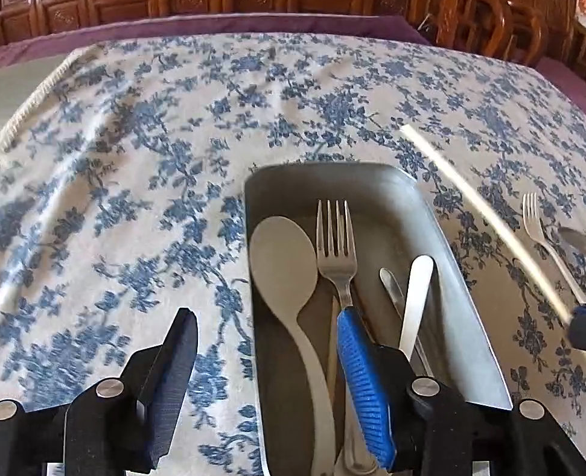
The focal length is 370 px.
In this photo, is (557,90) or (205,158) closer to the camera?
(205,158)

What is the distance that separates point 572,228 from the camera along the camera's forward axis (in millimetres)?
318

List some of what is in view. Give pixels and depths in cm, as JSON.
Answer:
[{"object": "cloth", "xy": [124, 187], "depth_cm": 30.7}, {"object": "metal fork", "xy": [335, 236], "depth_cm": 25.8}, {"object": "white spoon", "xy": [281, 254], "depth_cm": 23.8}, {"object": "metal tray", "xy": [263, 187], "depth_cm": 25.0}]

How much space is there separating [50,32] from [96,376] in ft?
4.620

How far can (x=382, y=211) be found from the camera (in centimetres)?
28.5

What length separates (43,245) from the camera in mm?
252

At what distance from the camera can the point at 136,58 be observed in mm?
498

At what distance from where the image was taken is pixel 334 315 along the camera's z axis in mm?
234

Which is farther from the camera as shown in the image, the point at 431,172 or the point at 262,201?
the point at 431,172

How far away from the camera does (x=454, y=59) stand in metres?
0.608

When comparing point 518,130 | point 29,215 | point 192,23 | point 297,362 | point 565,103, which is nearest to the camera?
point 297,362

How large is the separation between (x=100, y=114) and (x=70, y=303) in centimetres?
25.9

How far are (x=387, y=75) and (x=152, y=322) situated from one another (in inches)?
18.59

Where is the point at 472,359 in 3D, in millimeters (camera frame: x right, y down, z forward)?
(102, 69, 185)

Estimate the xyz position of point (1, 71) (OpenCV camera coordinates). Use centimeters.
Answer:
(-57.1, -32.6, 50.9)

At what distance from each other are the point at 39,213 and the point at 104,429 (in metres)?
0.292

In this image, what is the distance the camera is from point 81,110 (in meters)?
0.396

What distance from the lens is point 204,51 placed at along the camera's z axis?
52.4 cm
